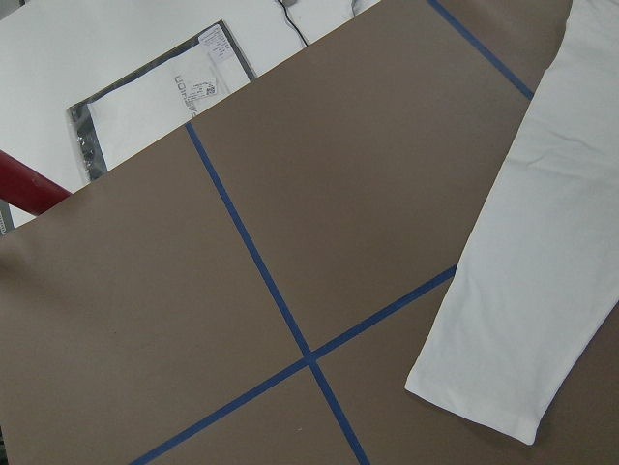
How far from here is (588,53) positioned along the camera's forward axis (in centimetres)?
56.6

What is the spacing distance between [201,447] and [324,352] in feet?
0.574

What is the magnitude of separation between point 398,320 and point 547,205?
0.702 feet

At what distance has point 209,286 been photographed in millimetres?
575

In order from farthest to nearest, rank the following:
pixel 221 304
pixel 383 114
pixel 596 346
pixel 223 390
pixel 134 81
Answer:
pixel 134 81 > pixel 383 114 > pixel 221 304 > pixel 223 390 > pixel 596 346

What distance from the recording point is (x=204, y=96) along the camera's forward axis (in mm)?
776

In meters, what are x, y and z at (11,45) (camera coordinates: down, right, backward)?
(-0.405, -0.638, -0.953)

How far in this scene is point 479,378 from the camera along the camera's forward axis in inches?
18.37

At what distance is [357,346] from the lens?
19.97 inches

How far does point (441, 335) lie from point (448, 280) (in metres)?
0.063

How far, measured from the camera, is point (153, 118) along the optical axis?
787 millimetres

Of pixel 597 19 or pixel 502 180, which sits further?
pixel 597 19

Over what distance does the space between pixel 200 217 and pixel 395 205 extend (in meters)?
0.261

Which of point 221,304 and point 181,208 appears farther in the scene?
point 181,208

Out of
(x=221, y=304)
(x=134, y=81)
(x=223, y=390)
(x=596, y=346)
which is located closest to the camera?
(x=596, y=346)

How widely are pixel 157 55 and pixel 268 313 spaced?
0.572 m

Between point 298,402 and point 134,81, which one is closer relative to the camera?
point 298,402

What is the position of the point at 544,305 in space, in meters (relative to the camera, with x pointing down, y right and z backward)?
(0.075, 0.248, -0.476)

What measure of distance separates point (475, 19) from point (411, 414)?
20.68 inches

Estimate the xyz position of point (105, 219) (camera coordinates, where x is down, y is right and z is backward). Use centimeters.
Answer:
(-2.3, -29.4, -64.9)

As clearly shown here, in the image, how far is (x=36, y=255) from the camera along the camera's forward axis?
65.5 cm

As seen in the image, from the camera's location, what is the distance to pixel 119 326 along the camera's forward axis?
1.914 ft

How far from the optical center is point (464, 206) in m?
0.535
